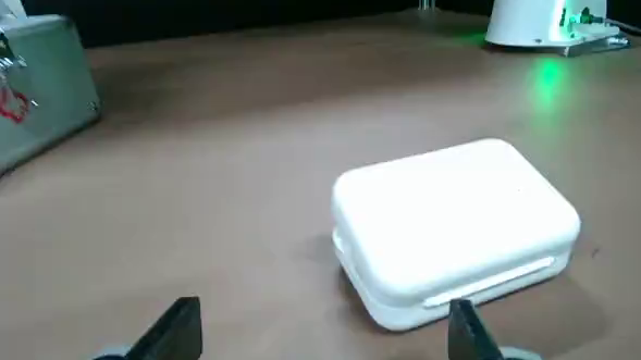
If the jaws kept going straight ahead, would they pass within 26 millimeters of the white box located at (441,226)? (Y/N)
N
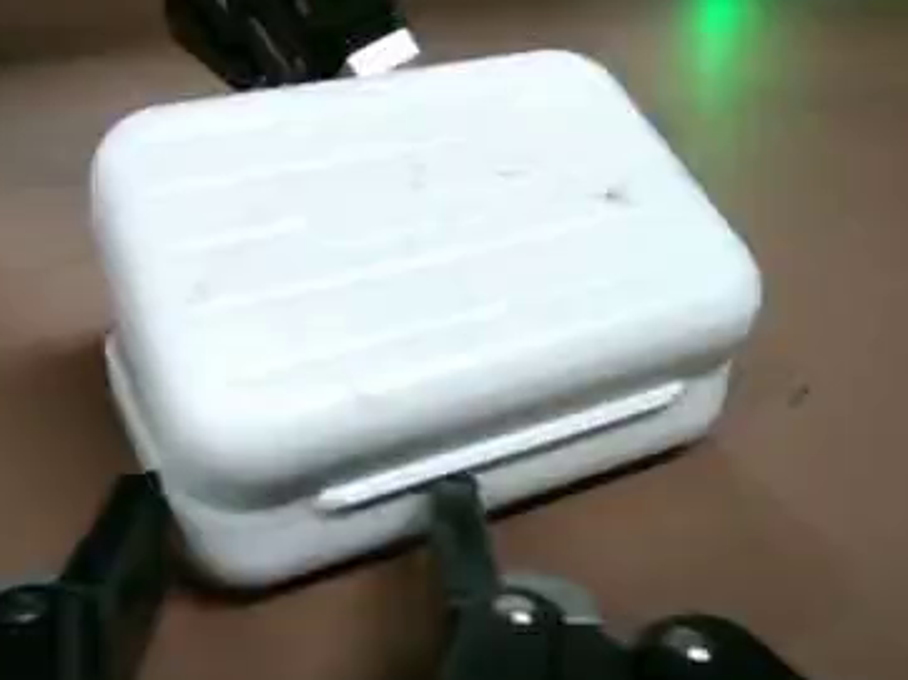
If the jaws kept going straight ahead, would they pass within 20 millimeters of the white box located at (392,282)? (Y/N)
N
